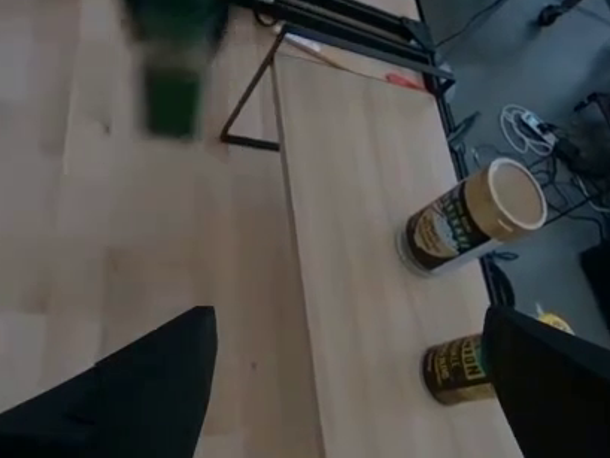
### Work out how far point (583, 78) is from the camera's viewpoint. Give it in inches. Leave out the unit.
122.9

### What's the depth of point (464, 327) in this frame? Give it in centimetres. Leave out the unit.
43.4

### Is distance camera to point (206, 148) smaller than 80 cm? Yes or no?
yes

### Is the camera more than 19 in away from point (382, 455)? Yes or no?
no

